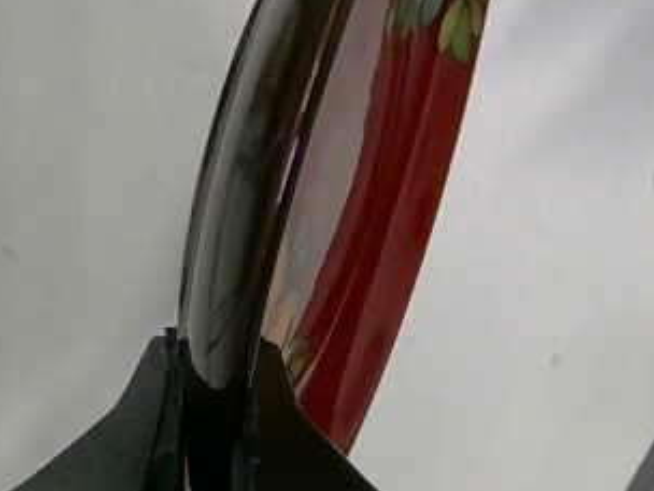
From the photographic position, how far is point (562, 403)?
16.58 inches

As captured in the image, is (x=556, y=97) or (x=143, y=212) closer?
(x=143, y=212)

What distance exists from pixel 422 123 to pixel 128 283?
0.169 m

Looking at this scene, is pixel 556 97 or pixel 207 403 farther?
pixel 556 97

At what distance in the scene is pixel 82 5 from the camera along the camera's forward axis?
0.344 meters

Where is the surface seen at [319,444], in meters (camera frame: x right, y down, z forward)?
(-0.001, 0.023, 0.096)

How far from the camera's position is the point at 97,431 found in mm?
99

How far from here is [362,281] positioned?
0.195 metres

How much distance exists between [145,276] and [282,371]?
219mm

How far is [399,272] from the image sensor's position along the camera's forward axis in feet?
0.713

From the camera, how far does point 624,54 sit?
49.7 cm

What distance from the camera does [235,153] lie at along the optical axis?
11.3 centimetres

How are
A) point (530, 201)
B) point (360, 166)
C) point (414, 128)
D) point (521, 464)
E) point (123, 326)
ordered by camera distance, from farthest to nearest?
point (530, 201)
point (521, 464)
point (123, 326)
point (414, 128)
point (360, 166)

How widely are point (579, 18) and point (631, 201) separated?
106 mm

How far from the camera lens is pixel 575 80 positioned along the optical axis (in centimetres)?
47.2

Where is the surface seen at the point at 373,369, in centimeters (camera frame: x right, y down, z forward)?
(1.2, 3.2, 22.1)

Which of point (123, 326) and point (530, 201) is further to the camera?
point (530, 201)

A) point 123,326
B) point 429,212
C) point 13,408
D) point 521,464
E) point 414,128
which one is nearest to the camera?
point 414,128

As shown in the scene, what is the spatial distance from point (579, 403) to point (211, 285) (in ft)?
1.150

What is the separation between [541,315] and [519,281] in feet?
0.067

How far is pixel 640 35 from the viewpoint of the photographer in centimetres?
50.6

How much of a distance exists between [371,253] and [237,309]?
0.287 feet

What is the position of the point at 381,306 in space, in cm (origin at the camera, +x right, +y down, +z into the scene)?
(1.3, 1.5, 21.2)
